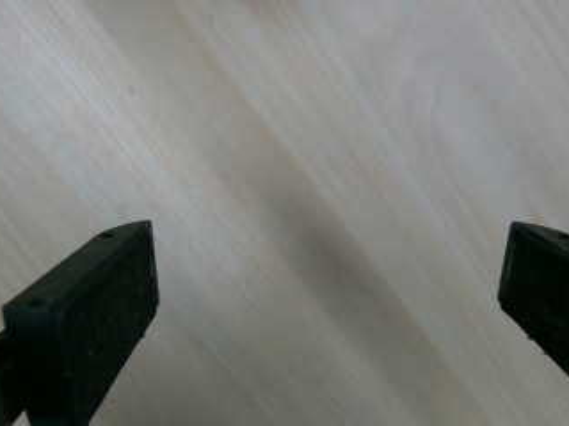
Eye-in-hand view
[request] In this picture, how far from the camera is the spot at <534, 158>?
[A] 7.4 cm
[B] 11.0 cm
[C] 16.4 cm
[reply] C
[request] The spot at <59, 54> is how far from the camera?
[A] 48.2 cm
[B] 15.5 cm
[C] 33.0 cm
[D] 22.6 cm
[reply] B
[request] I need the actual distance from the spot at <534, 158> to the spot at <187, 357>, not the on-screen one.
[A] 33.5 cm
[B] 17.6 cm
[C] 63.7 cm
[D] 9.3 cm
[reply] B
